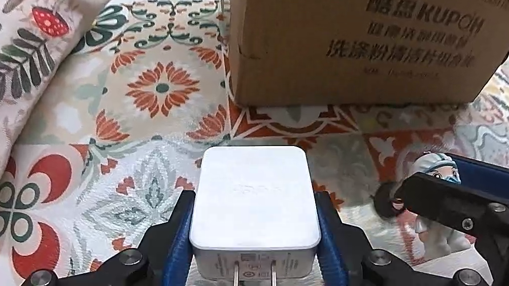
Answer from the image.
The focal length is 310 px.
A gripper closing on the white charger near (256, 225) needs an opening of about 43 mm.
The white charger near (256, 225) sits 98 mm from the camera.
